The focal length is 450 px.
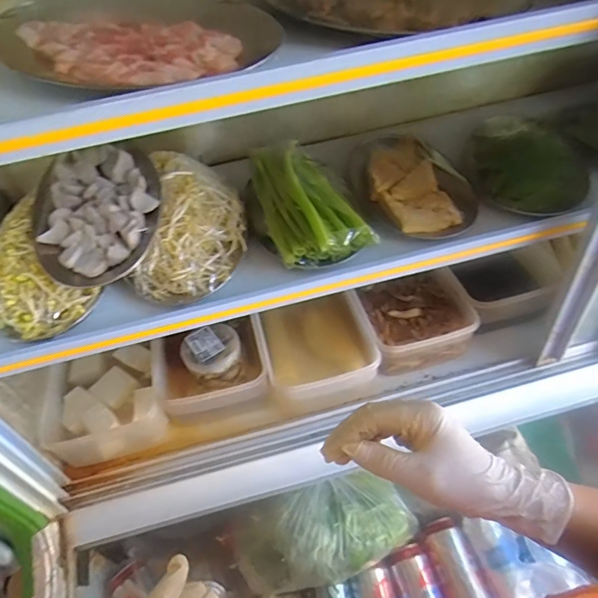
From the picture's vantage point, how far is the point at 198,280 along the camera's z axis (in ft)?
1.84

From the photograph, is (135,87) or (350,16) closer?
(135,87)

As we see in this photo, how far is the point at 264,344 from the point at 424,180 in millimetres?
342

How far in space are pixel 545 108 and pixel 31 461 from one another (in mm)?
940

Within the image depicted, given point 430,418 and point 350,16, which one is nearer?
point 430,418

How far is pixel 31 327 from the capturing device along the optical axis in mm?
533

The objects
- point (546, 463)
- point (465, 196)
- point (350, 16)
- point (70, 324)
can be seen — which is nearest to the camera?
point (350, 16)

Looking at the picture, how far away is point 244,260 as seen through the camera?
0.57 meters

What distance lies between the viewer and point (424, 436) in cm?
30.9

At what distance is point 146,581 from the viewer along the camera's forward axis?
2.304 ft

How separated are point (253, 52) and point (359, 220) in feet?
0.73

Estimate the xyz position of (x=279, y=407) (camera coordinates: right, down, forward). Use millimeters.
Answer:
(-29, 165, 692)

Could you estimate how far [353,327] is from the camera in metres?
0.75

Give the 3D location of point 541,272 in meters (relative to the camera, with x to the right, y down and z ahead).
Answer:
(0.433, -0.047, 0.806)

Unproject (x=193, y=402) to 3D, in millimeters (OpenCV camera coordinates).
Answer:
(-151, 149, 650)

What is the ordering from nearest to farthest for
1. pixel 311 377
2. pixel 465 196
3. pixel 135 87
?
pixel 135 87 → pixel 465 196 → pixel 311 377

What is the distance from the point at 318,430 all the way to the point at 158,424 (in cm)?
23.9

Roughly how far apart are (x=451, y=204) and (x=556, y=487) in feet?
1.28

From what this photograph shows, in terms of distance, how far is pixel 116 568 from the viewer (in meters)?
0.75

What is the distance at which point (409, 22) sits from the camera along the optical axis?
0.43 metres

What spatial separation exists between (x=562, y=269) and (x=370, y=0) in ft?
1.86

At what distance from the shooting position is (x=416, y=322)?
0.72 m
